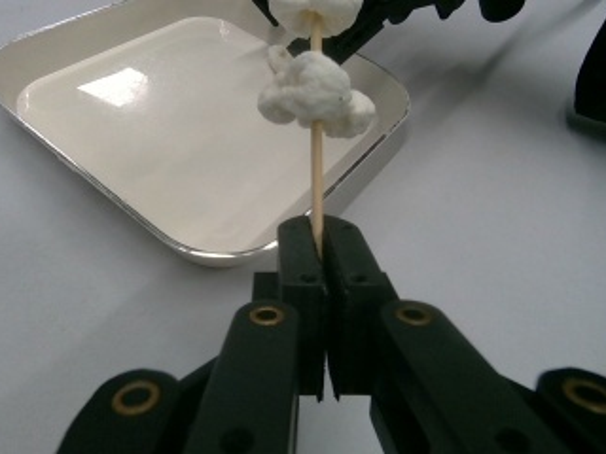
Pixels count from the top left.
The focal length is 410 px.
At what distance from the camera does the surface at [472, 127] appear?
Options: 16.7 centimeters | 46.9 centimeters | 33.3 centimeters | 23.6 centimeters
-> 23.6 centimeters
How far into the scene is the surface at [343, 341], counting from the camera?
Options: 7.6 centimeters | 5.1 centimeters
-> 7.6 centimeters
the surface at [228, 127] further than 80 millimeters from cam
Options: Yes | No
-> Yes
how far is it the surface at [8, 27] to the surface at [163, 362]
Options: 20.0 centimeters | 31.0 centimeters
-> 20.0 centimeters
